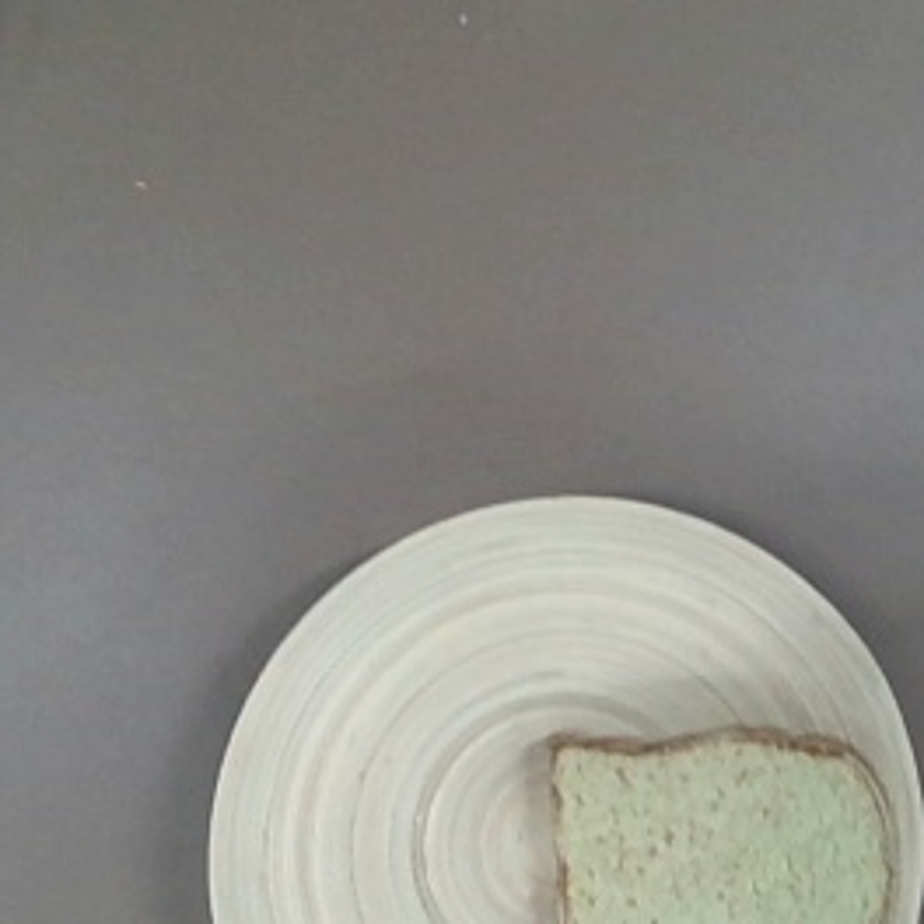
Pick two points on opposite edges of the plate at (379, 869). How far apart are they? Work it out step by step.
Physical span ≈ 29.9 cm
Opposite edges: (211, 855), (922, 855)
Span in the image = 922 − 211 = 711 px
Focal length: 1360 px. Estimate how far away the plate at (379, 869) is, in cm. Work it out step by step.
Depth = focal length × physical span / span in the image = 1360 × 29.9 / 711 = 57.2 cm
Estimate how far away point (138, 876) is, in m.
0.583
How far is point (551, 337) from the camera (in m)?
0.596
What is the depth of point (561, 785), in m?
0.578
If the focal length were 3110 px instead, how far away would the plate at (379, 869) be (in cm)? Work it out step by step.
Depth = focal length × physical span / span in the image = 3110 × 29.9 / 711 = 130.8 cm
